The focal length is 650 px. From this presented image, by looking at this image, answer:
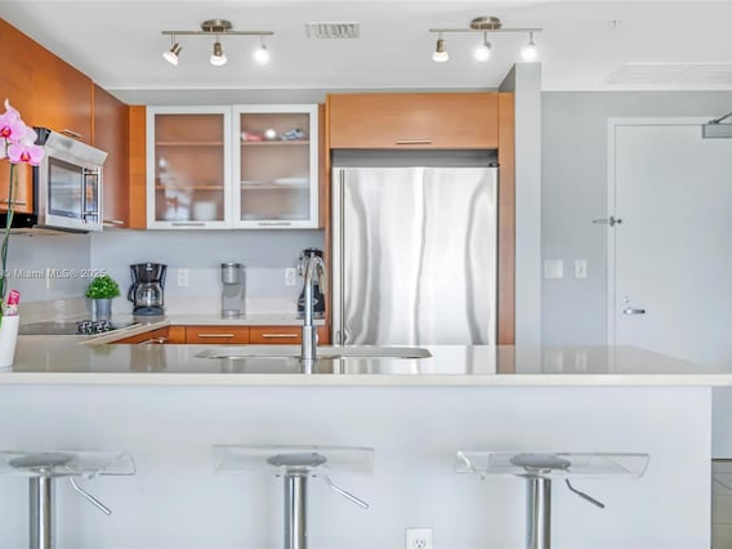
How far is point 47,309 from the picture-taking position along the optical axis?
3.74 metres

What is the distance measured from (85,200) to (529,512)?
2623mm

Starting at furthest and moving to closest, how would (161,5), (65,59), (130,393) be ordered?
1. (65,59)
2. (161,5)
3. (130,393)

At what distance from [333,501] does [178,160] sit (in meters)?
2.71

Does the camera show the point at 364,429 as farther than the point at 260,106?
No

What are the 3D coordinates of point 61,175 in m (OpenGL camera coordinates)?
(-1.43, 0.46, -3.04)

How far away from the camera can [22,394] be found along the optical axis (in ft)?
6.77

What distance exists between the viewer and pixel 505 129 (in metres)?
3.82

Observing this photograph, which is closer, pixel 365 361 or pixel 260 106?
pixel 365 361

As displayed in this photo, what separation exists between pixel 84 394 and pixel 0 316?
361mm

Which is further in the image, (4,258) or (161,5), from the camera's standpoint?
(161,5)

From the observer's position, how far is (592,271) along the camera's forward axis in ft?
14.0

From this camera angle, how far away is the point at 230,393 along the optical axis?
2.04 metres

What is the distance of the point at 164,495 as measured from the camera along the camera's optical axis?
2.04 m

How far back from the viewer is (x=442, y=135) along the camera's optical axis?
3820mm

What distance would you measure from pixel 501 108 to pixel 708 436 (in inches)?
91.1

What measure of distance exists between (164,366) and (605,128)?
132 inches

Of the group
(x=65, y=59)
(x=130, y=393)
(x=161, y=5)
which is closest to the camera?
(x=130, y=393)

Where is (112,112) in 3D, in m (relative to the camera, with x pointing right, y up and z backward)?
(-1.49, 0.95, -3.81)

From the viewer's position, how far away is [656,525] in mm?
2063

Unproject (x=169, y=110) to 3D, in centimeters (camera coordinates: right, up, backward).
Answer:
(-123, 103, -405)

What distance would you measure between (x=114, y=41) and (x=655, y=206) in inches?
133

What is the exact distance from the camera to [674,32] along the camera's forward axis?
10.6ft
